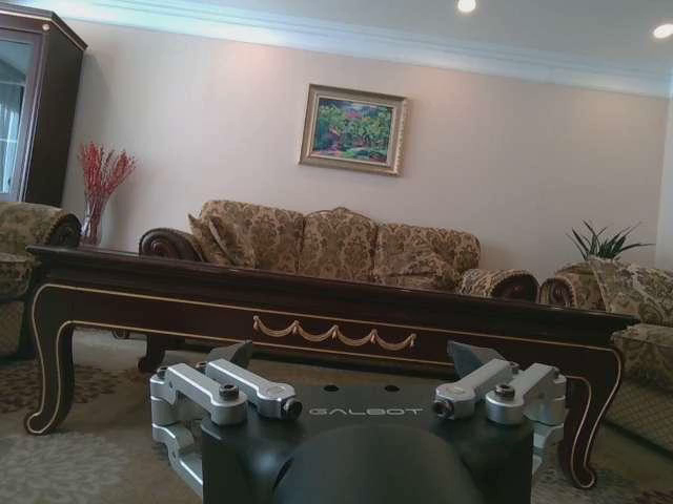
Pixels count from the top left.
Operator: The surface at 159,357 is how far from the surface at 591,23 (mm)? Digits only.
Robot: 3572
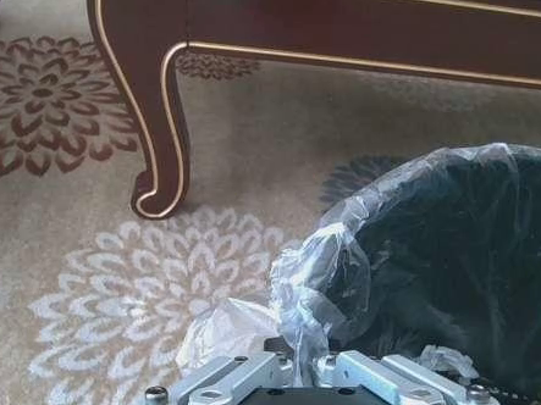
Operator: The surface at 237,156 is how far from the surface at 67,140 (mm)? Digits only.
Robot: 337
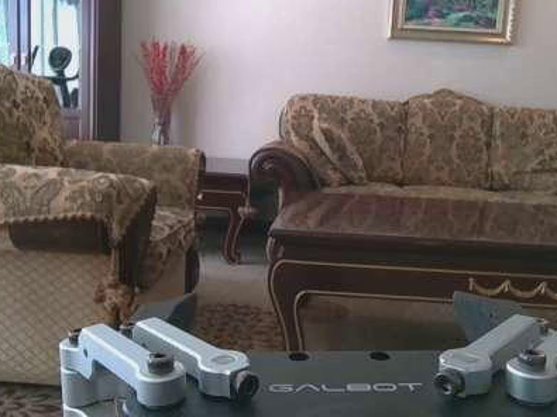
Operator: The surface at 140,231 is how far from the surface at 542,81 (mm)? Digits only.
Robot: 3017
